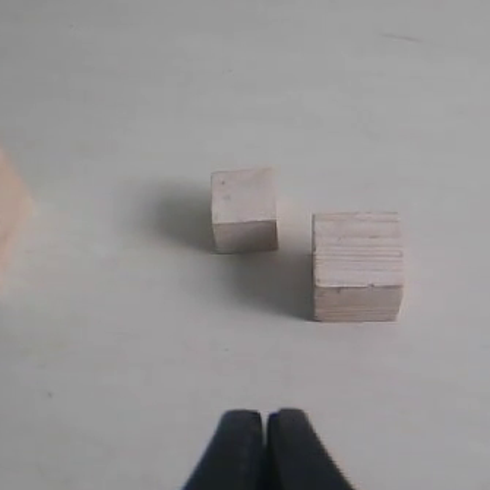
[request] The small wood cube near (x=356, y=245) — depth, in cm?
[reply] 41.0
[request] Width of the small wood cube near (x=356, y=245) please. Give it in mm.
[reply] 49
